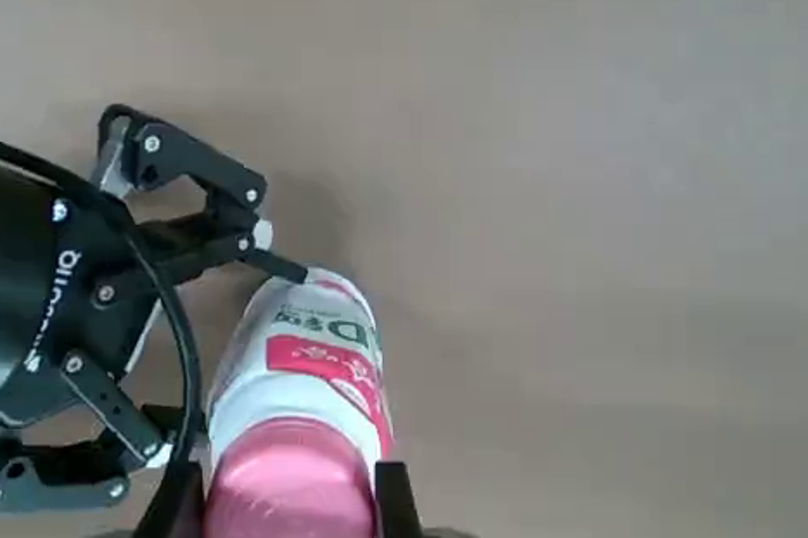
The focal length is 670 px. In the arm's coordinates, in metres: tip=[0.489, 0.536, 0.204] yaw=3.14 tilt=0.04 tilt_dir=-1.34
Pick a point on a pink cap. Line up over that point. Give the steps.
Pink cap: pixel (288, 511)
Spot straight below the gripper: (292, 488)
Gap right in the picture ≈ -0.001 m
Gap up in the picture ≈ -0.002 m
Picture right, in the arm's axes = (cos(yaw), sin(yaw)) = (cos(3.14), sin(3.14)) = (-1.000, 0.002)
Picture up, in the arm's axes = (-sin(yaw), cos(yaw)) = (-0.002, -1.000)
Move = gap right × picture right + gap up × picture up = -0.001 × (-1.000, 0.002) + (-0.002) × (-0.002, -1.000) = (0.001, 0.002) m
Target = tip + move = (0.489, 0.536) + (0.001, 0.002) = (0.490, 0.538) m
Length of the move = √(0.001² + 0.002²) = 0.002 m
Lined up to begin with (within 0.02 m)? 0.002 < 0.02, so yes
